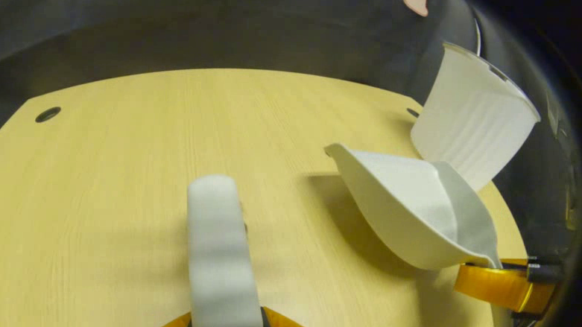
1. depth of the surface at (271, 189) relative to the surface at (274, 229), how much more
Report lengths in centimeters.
3.2 cm
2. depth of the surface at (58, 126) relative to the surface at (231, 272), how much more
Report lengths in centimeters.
11.3 cm
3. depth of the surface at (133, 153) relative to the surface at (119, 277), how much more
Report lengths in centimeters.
9.3 cm
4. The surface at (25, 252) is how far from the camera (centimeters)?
9.3 cm
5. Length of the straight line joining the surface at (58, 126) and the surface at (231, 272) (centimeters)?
34.3 cm
